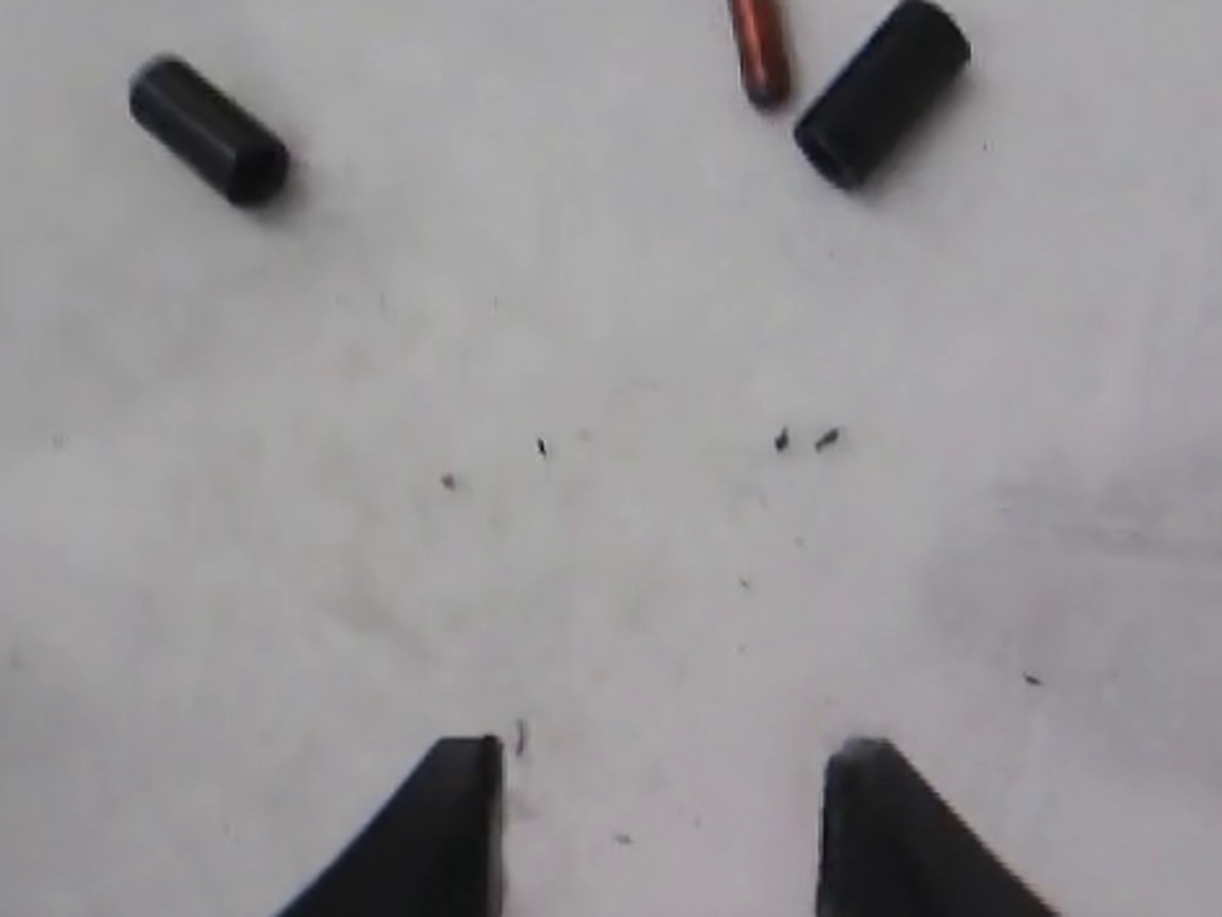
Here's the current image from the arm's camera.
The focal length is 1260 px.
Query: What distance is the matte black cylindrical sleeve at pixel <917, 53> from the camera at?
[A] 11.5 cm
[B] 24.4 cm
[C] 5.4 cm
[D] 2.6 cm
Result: B
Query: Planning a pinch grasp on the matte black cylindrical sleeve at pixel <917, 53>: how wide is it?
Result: 1.7 cm.
